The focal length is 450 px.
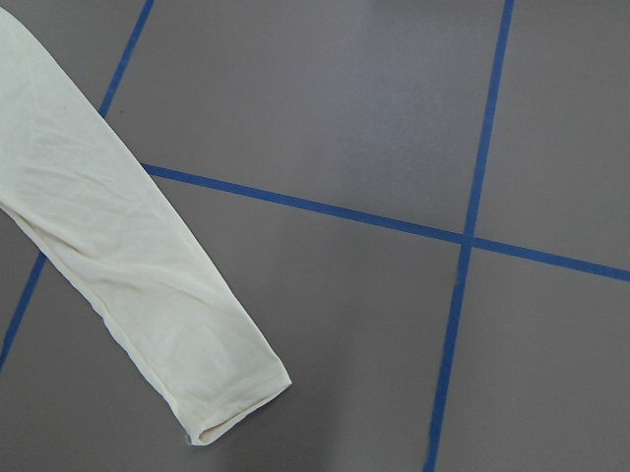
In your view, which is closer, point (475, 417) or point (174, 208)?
point (475, 417)

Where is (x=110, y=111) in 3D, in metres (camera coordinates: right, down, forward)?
(-0.221, -0.133, 0.490)

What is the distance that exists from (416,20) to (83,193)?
1.317ft

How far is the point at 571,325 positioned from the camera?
0.409 meters

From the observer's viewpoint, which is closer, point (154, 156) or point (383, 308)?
point (383, 308)

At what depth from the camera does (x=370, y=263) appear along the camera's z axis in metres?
0.433

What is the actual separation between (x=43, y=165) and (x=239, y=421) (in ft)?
1.087

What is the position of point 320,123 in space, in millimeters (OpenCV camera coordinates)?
(4, -116, 474)

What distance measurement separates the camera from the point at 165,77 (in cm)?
49.8

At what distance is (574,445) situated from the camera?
15.10 inches

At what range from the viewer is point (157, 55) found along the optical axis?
0.506m

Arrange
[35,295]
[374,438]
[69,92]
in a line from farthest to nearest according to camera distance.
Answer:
1. [69,92]
2. [35,295]
3. [374,438]

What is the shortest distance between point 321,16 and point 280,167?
0.187 meters

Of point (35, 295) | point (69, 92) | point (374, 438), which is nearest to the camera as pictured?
point (374, 438)

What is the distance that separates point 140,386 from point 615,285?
0.445m

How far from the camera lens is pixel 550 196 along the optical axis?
44.1 centimetres

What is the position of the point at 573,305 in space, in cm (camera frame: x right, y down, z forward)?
(23.4, 6.4, 41.4)

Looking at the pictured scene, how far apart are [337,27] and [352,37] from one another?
0.023 m

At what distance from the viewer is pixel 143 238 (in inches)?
17.75

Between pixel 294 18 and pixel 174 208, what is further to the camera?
pixel 294 18

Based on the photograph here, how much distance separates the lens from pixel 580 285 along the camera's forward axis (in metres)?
0.418

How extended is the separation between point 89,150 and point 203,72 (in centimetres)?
14.7

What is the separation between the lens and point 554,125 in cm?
46.0
